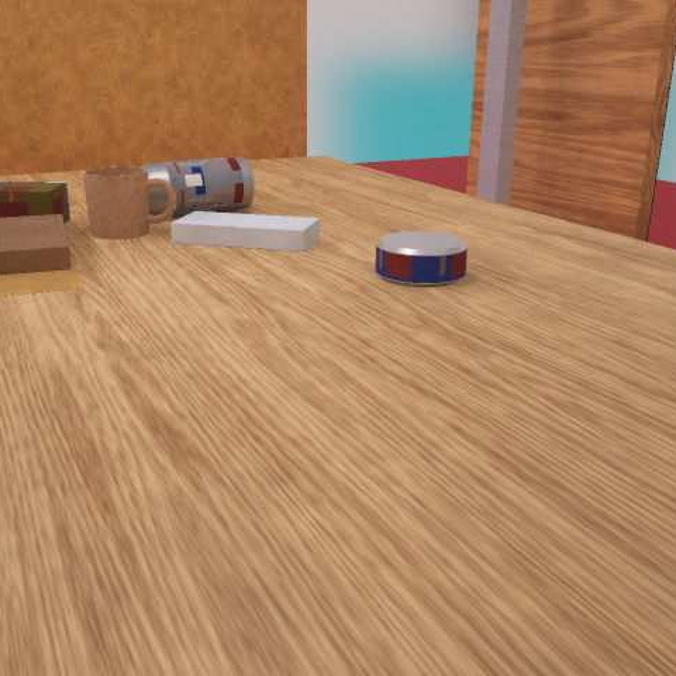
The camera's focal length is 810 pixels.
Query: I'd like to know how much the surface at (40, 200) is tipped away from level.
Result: 90°
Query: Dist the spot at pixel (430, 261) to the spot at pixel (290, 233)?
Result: 19 cm
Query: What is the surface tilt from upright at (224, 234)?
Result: 0°
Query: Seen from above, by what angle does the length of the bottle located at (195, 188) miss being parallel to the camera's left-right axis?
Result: 30°
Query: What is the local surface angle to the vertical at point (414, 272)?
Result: 0°
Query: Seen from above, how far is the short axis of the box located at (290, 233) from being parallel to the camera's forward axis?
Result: 14°
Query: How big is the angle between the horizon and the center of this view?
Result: 20°
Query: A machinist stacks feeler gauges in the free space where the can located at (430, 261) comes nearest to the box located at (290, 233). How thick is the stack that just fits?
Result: 10 cm
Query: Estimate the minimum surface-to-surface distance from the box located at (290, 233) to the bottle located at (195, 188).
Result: 7 cm
